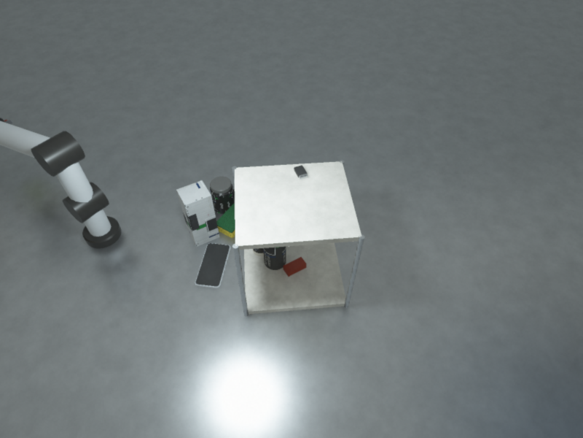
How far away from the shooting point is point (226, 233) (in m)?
1.321

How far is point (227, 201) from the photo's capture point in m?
1.339

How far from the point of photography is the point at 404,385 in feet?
3.368

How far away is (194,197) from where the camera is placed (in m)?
1.169

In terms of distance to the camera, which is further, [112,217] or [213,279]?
[112,217]

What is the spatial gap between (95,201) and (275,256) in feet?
1.763

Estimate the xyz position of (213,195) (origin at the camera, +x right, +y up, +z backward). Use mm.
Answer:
(-251, 76, -1324)

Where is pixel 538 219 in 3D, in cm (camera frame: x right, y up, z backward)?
(82.8, -0.1, -138.4)

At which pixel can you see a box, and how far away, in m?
(198, 212), 1.197 m

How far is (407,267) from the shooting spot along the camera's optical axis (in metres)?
1.254

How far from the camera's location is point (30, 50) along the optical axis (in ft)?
6.824

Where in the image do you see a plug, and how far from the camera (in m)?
(301, 172), 1.048 m

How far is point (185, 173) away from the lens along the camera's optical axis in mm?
1513

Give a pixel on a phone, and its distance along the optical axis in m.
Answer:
(213, 266), 1.242 m

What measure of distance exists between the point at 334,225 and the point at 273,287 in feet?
1.101

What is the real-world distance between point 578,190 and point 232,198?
1.220 m

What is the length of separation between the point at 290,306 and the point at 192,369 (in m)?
0.302

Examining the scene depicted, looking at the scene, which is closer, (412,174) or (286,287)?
(286,287)

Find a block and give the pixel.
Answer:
(294, 266)

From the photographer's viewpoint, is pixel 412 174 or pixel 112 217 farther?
pixel 412 174

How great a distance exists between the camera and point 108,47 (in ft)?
6.910
